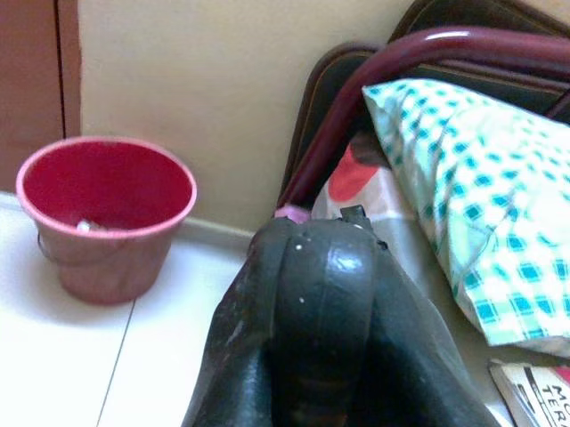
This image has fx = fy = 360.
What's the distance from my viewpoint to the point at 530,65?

574mm

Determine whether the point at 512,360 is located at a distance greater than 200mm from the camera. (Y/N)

Y

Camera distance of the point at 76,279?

733mm

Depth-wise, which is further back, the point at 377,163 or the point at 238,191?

the point at 238,191

